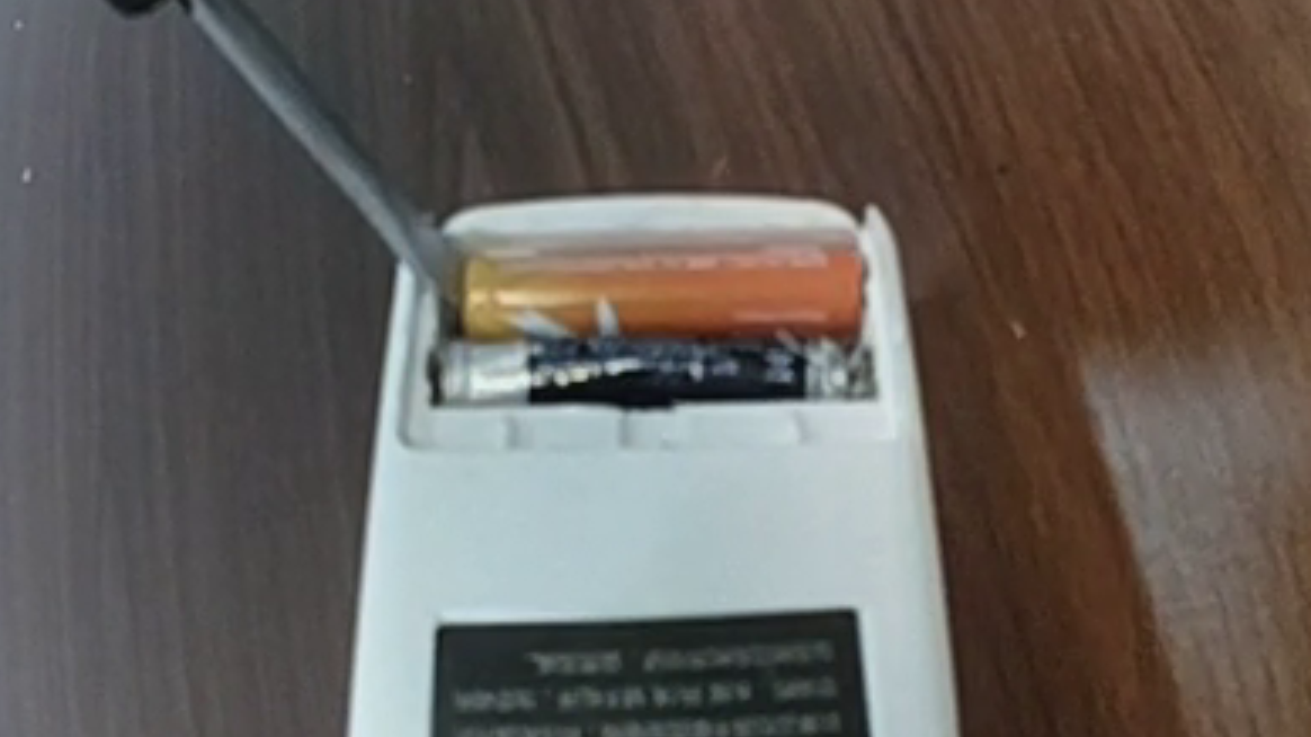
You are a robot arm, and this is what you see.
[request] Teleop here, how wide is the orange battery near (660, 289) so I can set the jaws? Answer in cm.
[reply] 1.0 centimetres
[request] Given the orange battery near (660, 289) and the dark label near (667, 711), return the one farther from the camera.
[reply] the orange battery
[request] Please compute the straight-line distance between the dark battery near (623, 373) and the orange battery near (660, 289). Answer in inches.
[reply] 0.4 inches
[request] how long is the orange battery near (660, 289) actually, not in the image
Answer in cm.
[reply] 4.2 centimetres
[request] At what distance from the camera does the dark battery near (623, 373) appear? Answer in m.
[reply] 0.113 metres
